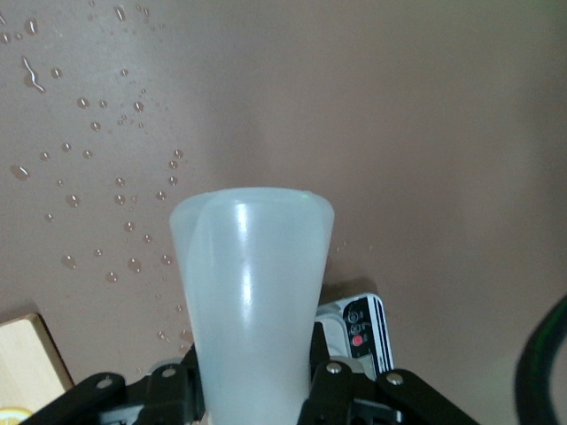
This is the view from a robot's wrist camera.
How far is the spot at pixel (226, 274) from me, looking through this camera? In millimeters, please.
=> Approximately 122 mm.
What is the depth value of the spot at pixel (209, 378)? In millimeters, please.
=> Approximately 123 mm.
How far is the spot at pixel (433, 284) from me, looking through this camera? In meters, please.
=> Approximately 0.427 m.
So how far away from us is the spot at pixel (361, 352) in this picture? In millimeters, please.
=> Approximately 395 mm.
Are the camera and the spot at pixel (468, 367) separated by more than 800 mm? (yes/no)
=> No.
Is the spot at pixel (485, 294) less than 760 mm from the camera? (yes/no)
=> Yes.
